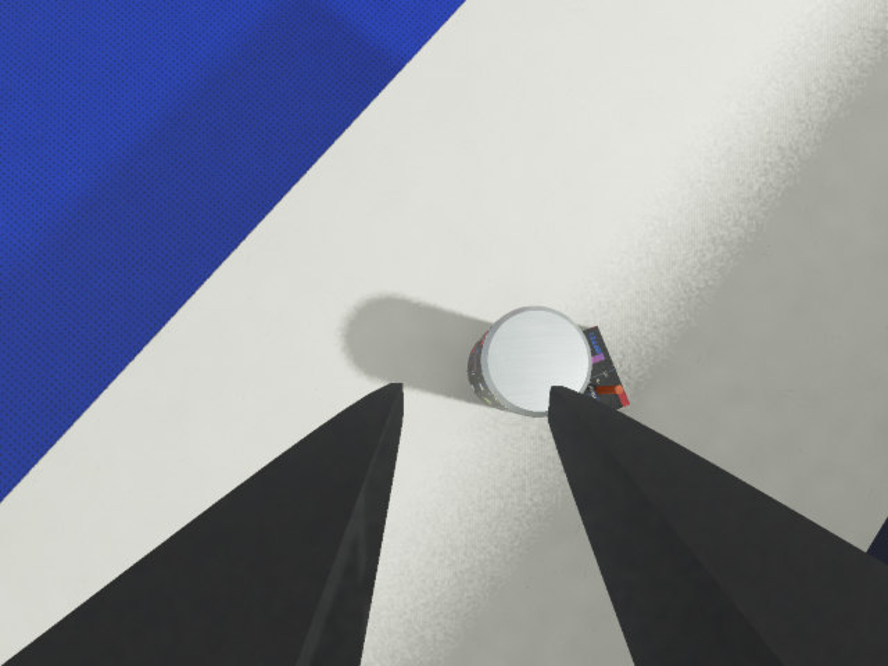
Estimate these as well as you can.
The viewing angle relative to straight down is 8°.
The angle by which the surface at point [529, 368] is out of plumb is 90°.
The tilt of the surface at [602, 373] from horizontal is 0°.
